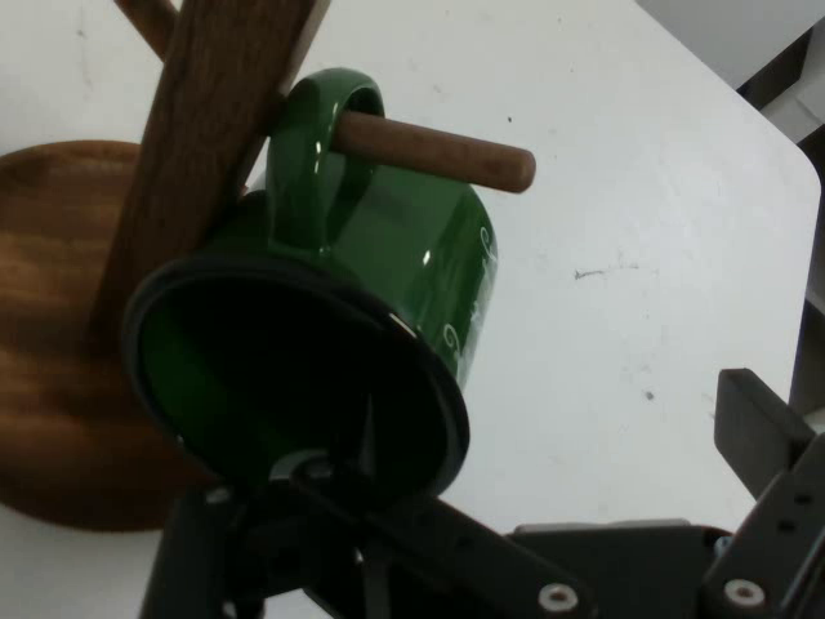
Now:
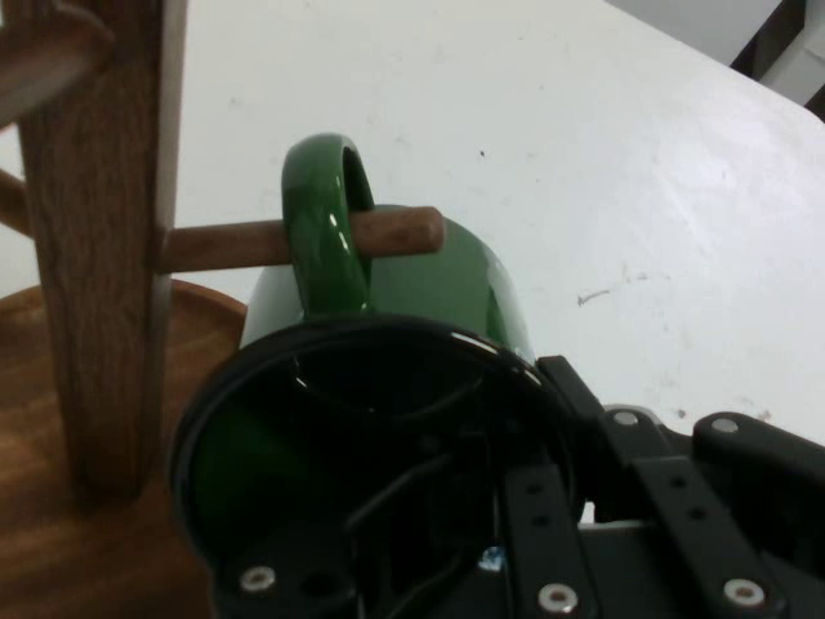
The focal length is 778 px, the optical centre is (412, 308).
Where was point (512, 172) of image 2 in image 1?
[533, 142]
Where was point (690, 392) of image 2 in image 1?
[659, 378]
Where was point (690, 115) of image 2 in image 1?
[698, 130]
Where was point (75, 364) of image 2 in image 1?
[148, 201]
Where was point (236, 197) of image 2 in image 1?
hidden
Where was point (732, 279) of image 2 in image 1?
[712, 286]
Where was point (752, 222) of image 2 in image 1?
[737, 240]
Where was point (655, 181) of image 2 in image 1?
[658, 182]
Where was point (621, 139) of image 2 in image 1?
[635, 137]
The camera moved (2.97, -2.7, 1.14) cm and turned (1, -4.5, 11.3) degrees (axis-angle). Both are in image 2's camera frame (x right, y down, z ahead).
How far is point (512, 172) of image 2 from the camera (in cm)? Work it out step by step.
In image 1: (533, 142)
Lens distortion: small
Without the rotation = (533, 142) rotated by (-1, 4.5, -11.3) degrees = (561, 127)
Parallax in x = 561 − 512 = 49 px
Pixels from centre = 561 − 412 = 149 px
Depth = (focal length × move right − pixels from centre × move ahead) / parallax = (778 × 2.97 − 149 × 1.14) / 49 = (2310.66 − 169.86) / 49 = 2140.8 / 49 = 43.7 cm
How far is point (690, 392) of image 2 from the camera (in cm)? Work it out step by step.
In image 1: (659, 378)
Lens distortion: small
Without the rotation = (659, 378) rotated by (-1, 4.5, -11.3) degrees = (739, 336)
Parallax in y = 336 − 392 = -56 px
Pixels from centre = 336 − 308 = 28 px
Depth = (focal length × move down − pixels from centre × move ahead) / parallax = (778 × (-2.7) − 28 × 1.14) / (-56) = (-2100.6 − 31.92) / (-56) = -2132.52 / (-56) = 38.1 cm
